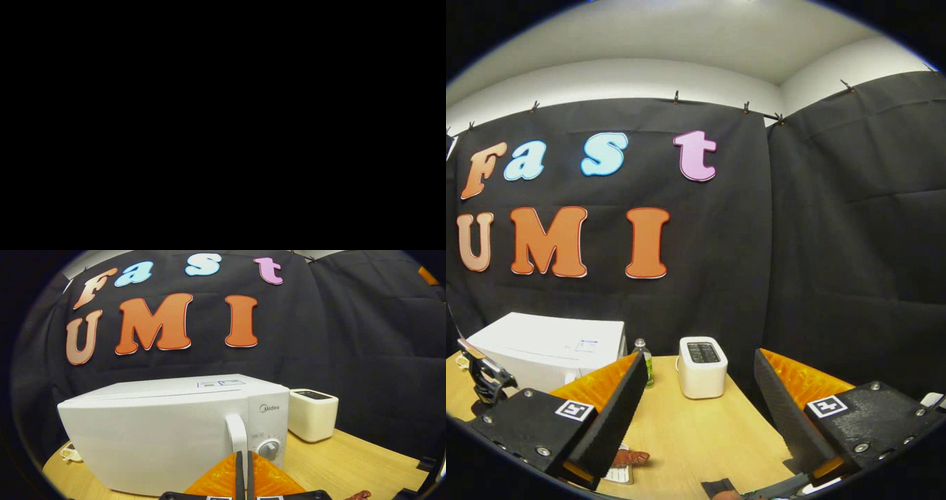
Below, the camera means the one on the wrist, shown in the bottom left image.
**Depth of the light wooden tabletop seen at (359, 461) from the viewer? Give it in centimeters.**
23.3

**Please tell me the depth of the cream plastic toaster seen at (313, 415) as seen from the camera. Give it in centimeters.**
40.2

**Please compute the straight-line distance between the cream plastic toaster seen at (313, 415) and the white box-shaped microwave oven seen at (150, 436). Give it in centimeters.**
43.8

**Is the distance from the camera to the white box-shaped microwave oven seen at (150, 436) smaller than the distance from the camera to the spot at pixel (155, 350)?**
Yep

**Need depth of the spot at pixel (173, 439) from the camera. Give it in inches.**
7.9

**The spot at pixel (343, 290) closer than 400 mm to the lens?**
Nope

